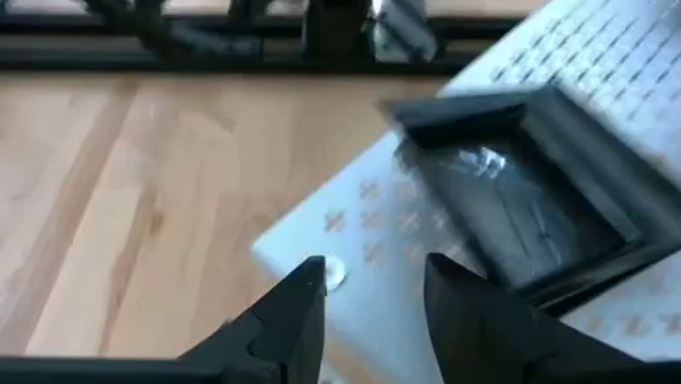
Point (189, 96) sits deeper in the scene than point (469, 223), by 0.241 m.
The z-distance from the camera to point (471, 88) is 0.161 m.
The vector from point (159, 184) to point (469, 223) has a length of 0.249 m.
Of point (637, 198) and point (313, 283), the one nearer the lens is point (313, 283).
Relative to the camera, point (563, 16) sits at a depth of 0.181 m.
From where the picture was taken, point (159, 184) is about 0.304 m away.
